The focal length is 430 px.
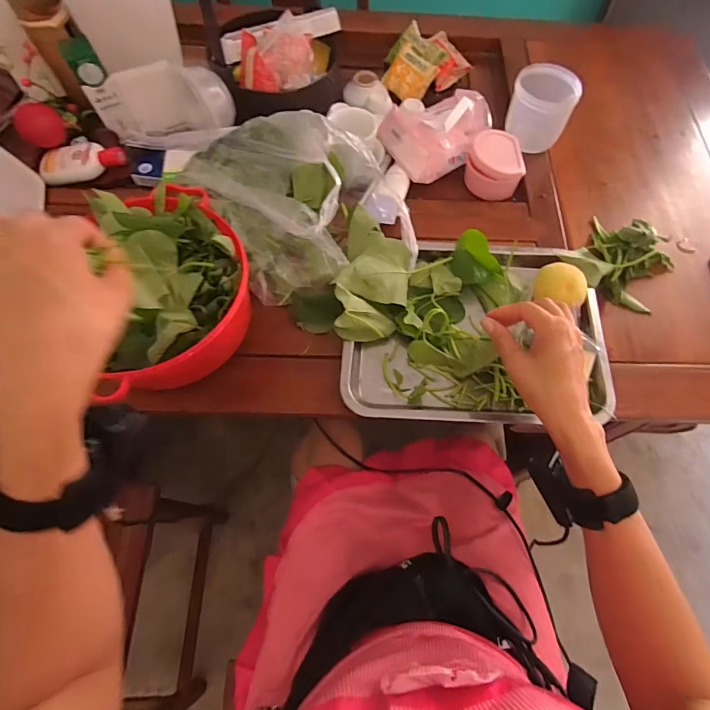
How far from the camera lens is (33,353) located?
25.7 centimetres

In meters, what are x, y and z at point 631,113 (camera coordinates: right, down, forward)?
(0.469, -0.407, 0.679)

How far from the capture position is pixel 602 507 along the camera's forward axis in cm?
34.2

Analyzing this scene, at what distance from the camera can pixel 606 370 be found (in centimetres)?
47.5

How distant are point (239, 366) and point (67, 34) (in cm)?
56.1

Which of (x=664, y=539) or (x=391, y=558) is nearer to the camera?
(x=391, y=558)

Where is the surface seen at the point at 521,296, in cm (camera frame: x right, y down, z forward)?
(21.4, -7.4, 52.7)

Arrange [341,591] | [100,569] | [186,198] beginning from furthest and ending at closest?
[341,591] > [186,198] > [100,569]

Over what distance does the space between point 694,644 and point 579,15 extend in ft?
5.04

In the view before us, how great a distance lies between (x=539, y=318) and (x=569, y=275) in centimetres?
15.1

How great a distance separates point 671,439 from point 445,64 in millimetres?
1125

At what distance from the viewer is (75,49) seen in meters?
0.66

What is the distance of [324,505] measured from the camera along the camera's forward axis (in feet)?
2.00

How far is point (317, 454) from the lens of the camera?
0.66 m

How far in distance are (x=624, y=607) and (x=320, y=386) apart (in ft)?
1.21

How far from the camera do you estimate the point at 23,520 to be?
0.28 meters

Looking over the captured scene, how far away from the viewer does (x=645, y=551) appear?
351mm

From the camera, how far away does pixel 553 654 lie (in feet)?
1.76

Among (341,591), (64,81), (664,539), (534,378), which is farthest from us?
(664,539)

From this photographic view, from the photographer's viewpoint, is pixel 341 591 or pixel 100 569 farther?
pixel 341 591

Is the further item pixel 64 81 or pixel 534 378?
pixel 64 81

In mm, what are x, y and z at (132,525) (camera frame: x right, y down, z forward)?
(-344, 269, 708)

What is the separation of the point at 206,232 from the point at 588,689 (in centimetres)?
66.8
